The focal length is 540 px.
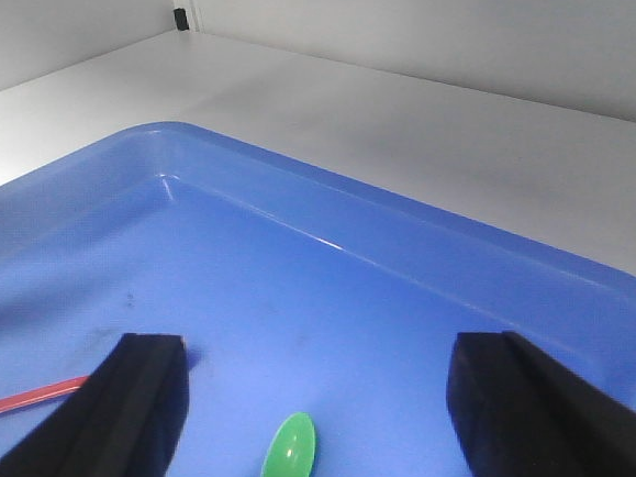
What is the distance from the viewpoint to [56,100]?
0.48m

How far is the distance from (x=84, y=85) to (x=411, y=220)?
0.39 metres

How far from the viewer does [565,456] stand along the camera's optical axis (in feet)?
0.24

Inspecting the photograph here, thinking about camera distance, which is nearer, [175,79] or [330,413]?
[330,413]

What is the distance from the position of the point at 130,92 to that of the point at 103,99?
0.074 feet

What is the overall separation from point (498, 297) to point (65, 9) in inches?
19.81

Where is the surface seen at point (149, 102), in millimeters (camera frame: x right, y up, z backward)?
(-142, 115, -462)

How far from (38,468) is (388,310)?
0.579 ft

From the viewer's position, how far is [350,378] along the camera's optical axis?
0.21 metres

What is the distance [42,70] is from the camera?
1.768 feet

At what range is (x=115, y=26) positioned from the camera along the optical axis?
1.883 feet

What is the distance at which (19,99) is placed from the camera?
0.49 meters

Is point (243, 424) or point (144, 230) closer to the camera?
point (243, 424)

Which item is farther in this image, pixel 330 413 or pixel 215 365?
pixel 215 365

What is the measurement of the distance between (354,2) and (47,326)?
0.36 m

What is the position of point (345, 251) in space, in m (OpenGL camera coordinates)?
(0.014, -0.006, -0.273)

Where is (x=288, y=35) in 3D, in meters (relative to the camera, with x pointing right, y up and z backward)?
(-0.029, 0.200, -0.534)

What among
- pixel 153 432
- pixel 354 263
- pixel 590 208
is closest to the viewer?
pixel 153 432

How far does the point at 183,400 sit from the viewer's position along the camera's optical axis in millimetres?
107

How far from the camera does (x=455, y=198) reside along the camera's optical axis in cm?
31.6

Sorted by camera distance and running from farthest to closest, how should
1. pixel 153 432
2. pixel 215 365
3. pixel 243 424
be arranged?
pixel 215 365
pixel 243 424
pixel 153 432

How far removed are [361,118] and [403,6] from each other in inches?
4.03

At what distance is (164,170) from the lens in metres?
0.35
